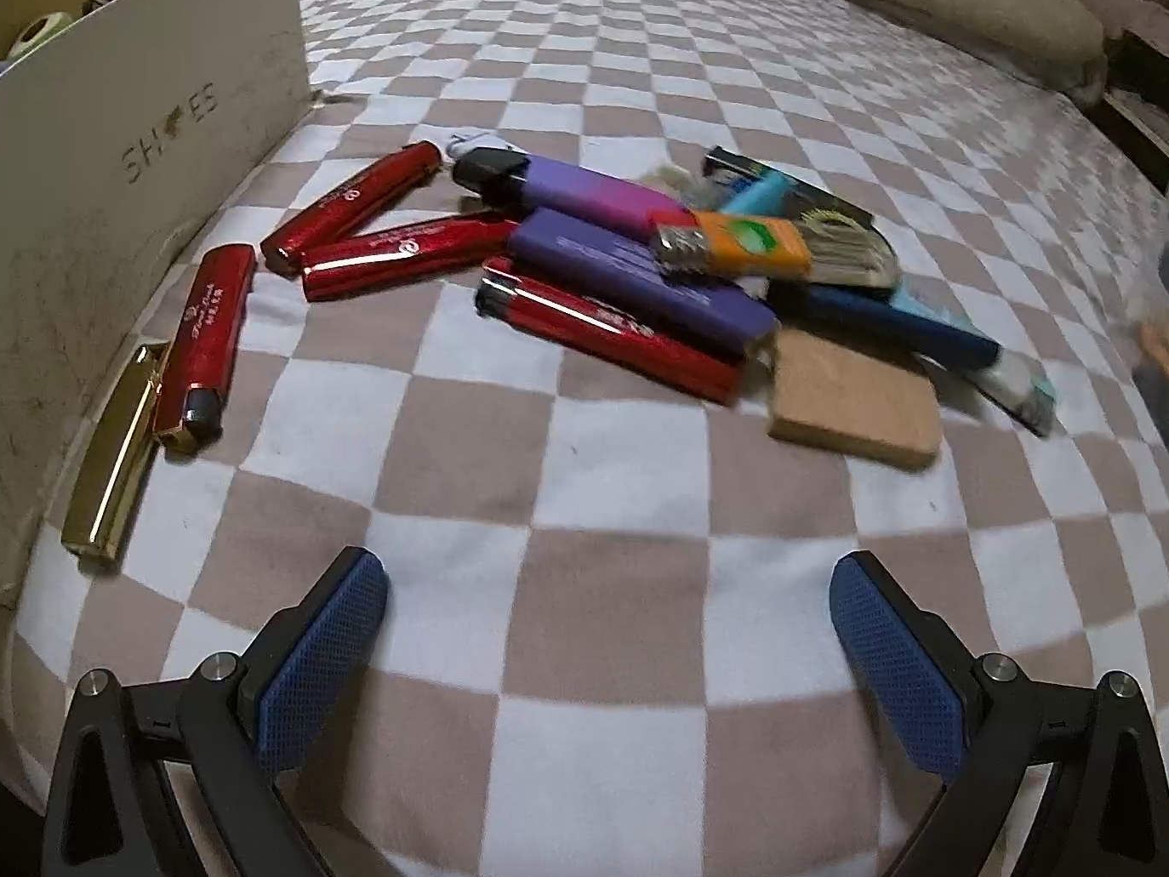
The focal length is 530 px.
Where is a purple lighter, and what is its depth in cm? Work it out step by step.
Location: (595, 262)
Endpoints: (630, 312), (653, 257)
Size in pixels = sqrt((653 - 630)^2 + (312 - 257)^2) = 60 px
Real size ≈ 1.7 cm
Depth = focal length * real size / size in pixels = 530 * 1.7 / 60 = 15.0 cm
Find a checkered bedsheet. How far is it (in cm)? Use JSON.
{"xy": [608, 711], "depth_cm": 8.8}
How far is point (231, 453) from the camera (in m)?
0.111
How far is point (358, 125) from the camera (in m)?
0.216
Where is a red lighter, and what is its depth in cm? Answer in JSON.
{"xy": [377, 185], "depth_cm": 17.2}
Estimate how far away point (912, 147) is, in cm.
27.9
